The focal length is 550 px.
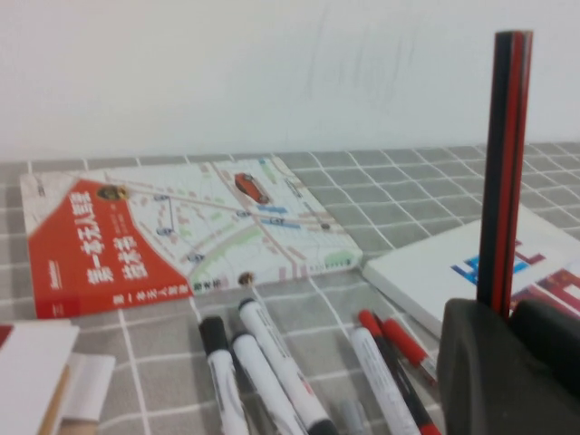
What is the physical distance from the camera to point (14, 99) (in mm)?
493

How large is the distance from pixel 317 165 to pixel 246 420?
35.7cm

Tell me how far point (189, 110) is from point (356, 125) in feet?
0.662

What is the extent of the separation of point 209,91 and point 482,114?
1.197 ft

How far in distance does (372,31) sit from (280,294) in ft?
1.076

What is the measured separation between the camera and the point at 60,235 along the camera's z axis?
0.405 meters

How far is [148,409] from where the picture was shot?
0.996ft

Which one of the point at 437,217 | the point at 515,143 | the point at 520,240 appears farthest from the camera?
the point at 437,217

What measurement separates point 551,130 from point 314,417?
64.2 cm

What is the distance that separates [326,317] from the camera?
392mm

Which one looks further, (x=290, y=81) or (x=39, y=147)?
(x=290, y=81)

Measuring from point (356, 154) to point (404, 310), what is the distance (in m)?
0.280

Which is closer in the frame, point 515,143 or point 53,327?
point 515,143

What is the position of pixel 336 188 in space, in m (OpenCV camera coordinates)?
(0.054, -0.039, 0.569)

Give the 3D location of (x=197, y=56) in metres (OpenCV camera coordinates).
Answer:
(-0.084, -0.162, 0.531)

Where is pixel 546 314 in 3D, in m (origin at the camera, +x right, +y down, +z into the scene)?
(0.050, 0.017, 0.105)

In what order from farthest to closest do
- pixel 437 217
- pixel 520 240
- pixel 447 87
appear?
pixel 447 87 > pixel 437 217 > pixel 520 240

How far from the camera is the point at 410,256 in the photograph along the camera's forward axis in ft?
1.484

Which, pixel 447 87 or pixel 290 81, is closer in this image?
pixel 290 81

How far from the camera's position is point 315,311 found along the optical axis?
396 mm

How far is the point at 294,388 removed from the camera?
12.35 inches

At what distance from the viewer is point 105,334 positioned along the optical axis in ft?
1.141

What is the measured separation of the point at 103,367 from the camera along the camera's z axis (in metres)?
0.322
